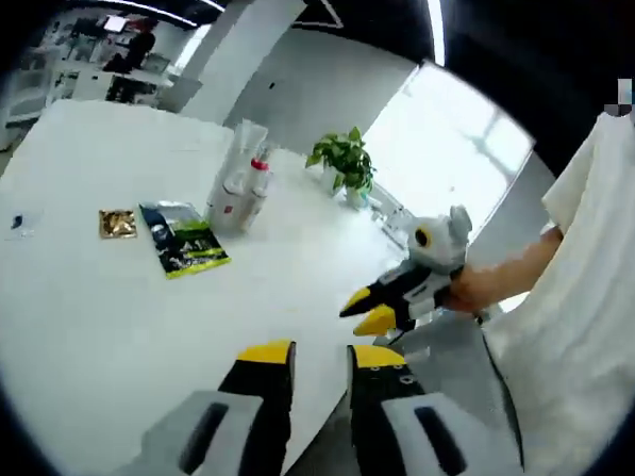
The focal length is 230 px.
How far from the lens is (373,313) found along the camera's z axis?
24.1 centimetres

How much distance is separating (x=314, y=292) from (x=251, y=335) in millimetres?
178

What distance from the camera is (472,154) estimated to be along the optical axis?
1.985 m

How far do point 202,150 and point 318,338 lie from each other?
25.70 inches

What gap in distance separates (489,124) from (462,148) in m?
0.547

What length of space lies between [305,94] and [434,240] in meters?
3.158

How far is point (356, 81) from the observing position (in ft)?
7.812

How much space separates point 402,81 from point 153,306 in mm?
3086

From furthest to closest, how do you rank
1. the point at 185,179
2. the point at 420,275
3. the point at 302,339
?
the point at 185,179 > the point at 302,339 > the point at 420,275

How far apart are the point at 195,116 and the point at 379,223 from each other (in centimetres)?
259.4

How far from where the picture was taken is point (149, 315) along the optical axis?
0.586 ft

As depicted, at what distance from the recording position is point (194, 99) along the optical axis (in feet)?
6.793

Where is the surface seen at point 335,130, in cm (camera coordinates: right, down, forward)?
(22.1, -135.7, 260.1)

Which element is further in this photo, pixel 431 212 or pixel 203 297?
pixel 431 212

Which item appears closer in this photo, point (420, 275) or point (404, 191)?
point (420, 275)

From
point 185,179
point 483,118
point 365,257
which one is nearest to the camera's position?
point 185,179

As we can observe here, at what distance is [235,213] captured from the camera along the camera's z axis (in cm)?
37.2

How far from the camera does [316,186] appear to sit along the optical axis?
116.5 cm

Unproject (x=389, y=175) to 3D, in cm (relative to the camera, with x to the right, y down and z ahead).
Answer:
(83.8, -73.4, 244.9)

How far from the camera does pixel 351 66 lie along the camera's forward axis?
93.05 inches

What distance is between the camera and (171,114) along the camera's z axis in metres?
0.745

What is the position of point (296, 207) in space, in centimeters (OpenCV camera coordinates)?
(-6.9, -10.0, 72.0)
